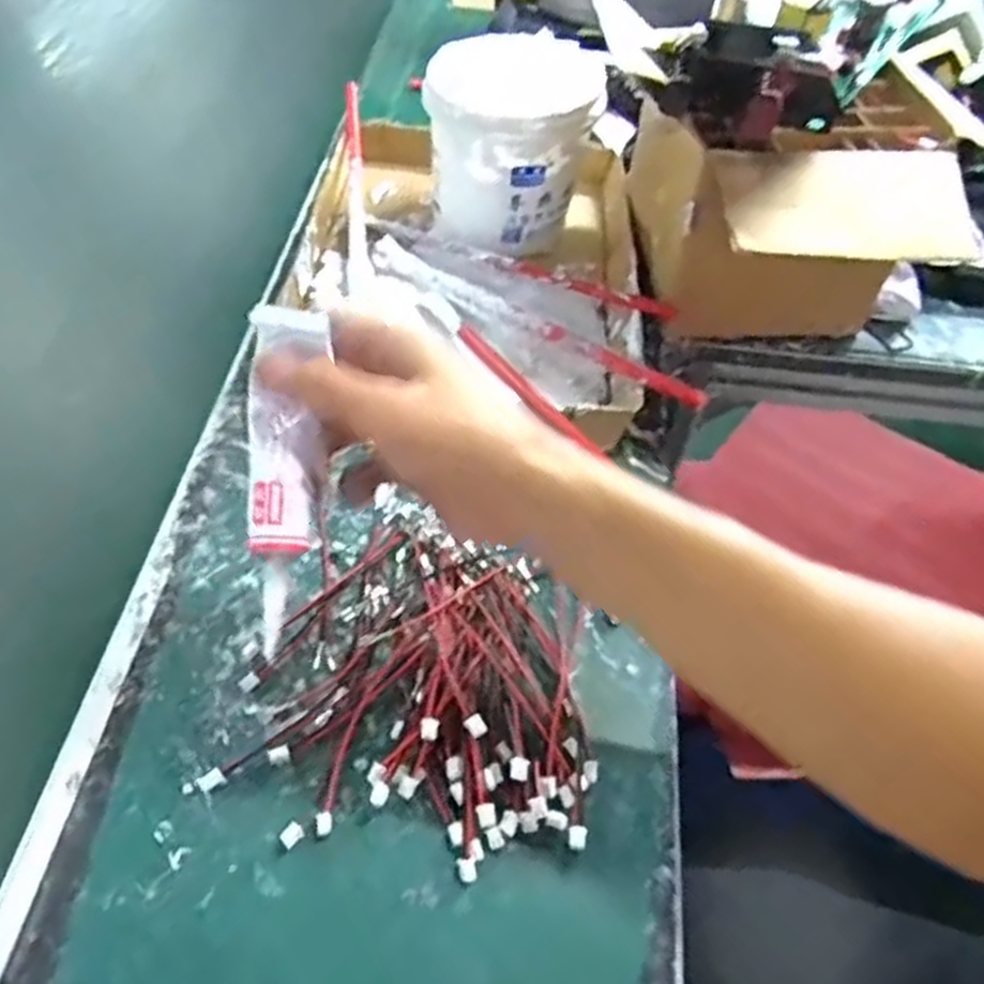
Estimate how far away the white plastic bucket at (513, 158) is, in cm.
63.4
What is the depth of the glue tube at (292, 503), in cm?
34.3
